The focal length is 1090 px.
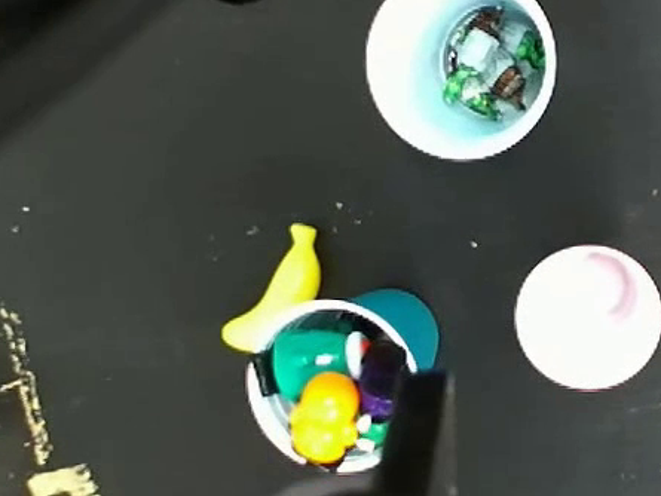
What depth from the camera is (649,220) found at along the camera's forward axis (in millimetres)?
646

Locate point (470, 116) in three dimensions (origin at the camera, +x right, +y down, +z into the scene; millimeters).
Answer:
(83, -78, 641)

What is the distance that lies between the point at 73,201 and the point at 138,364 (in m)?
0.117

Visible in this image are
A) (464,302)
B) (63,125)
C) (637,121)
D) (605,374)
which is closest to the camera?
(605,374)

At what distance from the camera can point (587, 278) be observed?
61.8 cm

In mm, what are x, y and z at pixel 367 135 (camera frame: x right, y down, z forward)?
(25, -70, 696)

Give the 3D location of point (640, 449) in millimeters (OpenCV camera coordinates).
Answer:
(198, 129, 673)

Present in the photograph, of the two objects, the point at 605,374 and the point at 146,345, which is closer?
the point at 605,374

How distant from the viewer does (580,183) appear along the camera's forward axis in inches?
25.85

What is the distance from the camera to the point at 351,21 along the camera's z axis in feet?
2.254

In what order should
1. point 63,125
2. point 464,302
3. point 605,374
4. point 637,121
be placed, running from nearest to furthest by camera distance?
point 605,374 → point 637,121 → point 464,302 → point 63,125

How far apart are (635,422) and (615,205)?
141mm

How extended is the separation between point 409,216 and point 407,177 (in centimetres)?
2.5

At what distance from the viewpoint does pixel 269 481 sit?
761 mm

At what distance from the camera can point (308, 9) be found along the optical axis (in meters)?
0.695

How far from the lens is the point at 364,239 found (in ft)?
2.324

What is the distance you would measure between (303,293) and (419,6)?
207 mm

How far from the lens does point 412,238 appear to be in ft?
2.289

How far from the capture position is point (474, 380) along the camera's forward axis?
70.1 centimetres

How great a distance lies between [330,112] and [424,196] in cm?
7.9

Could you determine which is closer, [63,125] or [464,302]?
[464,302]

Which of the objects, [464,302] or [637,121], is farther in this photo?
[464,302]

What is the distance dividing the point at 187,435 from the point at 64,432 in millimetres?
92
